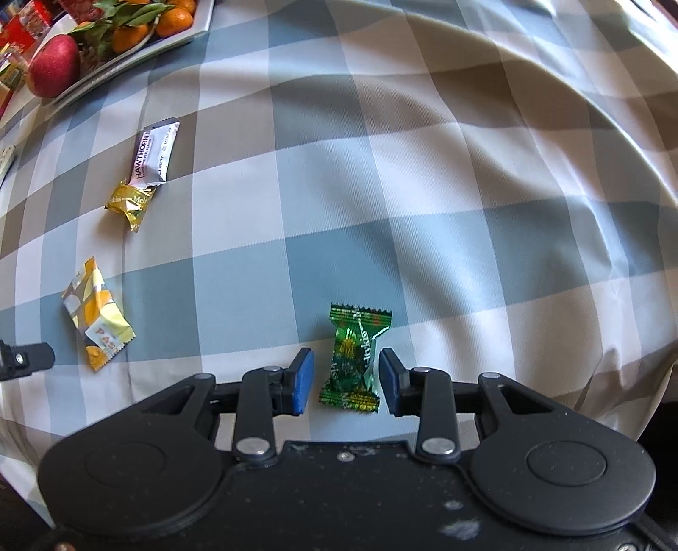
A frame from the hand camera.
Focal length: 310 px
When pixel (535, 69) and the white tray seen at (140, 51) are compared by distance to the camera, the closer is pixel (535, 69).
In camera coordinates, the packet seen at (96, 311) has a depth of 7 in.
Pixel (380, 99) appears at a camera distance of 8 in.
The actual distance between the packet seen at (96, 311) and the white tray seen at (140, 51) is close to 10 in.
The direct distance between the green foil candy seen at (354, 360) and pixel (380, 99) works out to 7 in.
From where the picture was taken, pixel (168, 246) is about 7 in away.
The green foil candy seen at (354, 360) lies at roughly 6 in from the camera.
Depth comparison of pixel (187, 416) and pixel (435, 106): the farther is pixel (435, 106).
